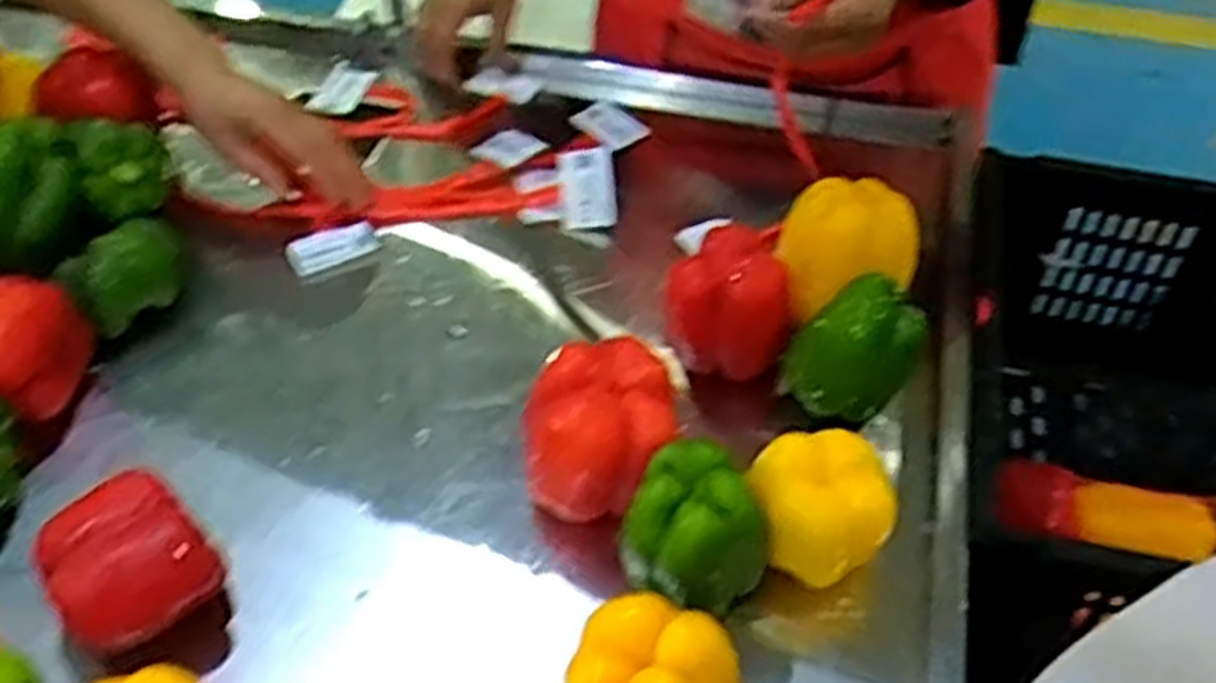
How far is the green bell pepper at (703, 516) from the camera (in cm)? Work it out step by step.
Endpoints: (693, 438), (694, 609)
Actual span ≈ 9.7 cm
Span in the image = sqrt((694 - 693)^2 + (609 - 438)^2) = 171 px
Focal length ≈ 1110 px
Depth = focal length * actual span / span in the image = 1110 * 9.7 / 171 = 63.0 cm
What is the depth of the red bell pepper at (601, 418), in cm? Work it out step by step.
Endpoints: (588, 341), (588, 522)
Actual span ≈ 11.0 cm
Span in the image = 522 - 341 = 181 px
Depth = focal length * actual span / span in the image = 1110 * 11.0 / 181 = 67.5 cm
